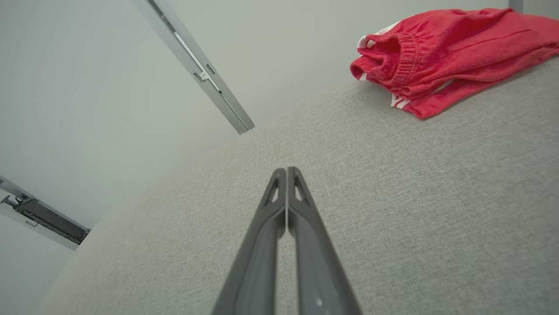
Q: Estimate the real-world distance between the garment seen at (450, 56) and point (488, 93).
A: 5.5 cm.
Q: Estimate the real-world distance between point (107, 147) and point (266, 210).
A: 100.9 cm.
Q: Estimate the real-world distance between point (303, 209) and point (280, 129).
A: 31.6 cm.
